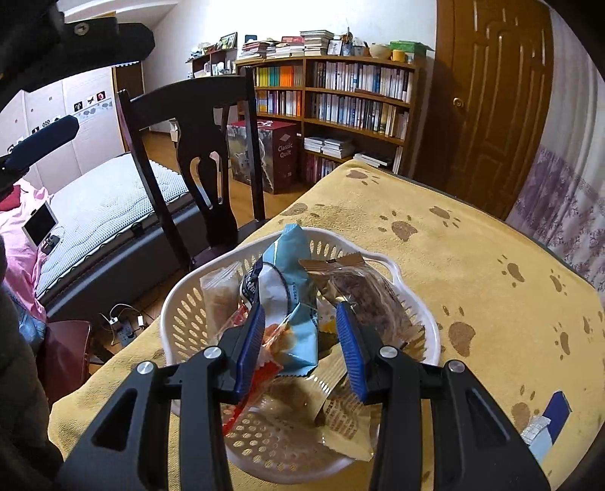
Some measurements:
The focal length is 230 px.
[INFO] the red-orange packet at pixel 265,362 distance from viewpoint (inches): 4
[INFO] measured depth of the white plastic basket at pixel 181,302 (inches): 6
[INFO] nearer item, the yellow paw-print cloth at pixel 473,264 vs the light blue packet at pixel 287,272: light blue packet
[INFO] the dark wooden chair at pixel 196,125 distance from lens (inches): 20
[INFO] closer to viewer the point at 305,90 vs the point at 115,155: point at 305,90
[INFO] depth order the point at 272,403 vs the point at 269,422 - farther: point at 269,422
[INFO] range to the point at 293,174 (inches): 74
